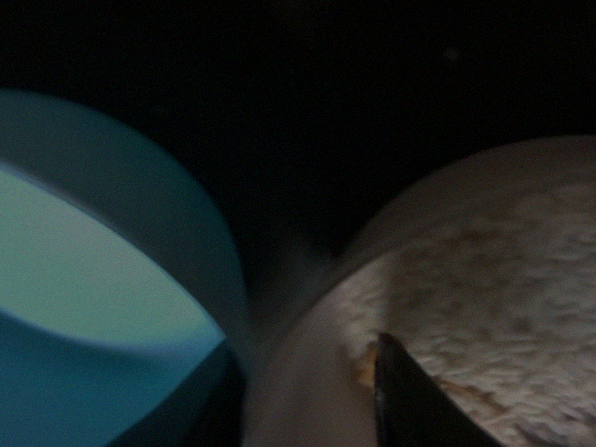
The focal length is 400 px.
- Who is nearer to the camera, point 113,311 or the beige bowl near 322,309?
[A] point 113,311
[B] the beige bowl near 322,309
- B
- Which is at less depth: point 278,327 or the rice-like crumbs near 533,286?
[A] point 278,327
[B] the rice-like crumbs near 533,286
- B
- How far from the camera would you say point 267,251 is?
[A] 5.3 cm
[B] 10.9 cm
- B
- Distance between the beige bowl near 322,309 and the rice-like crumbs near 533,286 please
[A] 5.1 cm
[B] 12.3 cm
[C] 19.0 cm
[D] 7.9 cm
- A
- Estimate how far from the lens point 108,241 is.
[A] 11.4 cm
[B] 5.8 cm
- A
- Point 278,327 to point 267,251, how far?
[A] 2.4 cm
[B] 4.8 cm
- A
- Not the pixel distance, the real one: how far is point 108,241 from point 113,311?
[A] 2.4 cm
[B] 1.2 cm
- A
